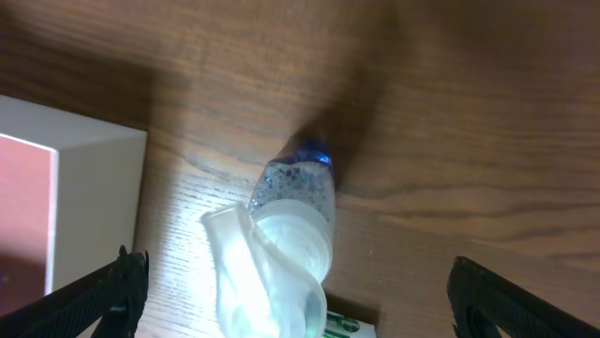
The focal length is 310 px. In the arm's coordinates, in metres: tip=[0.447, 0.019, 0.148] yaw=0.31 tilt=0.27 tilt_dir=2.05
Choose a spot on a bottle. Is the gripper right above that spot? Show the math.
Bottle: at (286, 219)
Going straight down, the gripper lands at: (296, 279)
Gap right in the picture ≈ -0.006 m
Gap up in the picture ≈ 0.006 m
Picture right, in the arm's axes = (cos(yaw), sin(yaw)) = (cos(0.31), sin(0.31)) = (0.952, 0.305)
Picture up, in the arm's axes = (-sin(yaw), cos(yaw)) = (-0.305, 0.952)
Move = gap right × picture right + gap up × picture up = -0.006 × (0.952, 0.305) + 0.006 × (-0.305, 0.952) = (-0.008, 0.004) m
New position = tip + move = (0.447, 0.019) + (-0.008, 0.004) = (0.439, 0.023) m
Distance to move = √((-0.008)² + 0.004²) = 0.009 m
Lined up (within 0.02 m)? 0.009 < 0.02, so yes
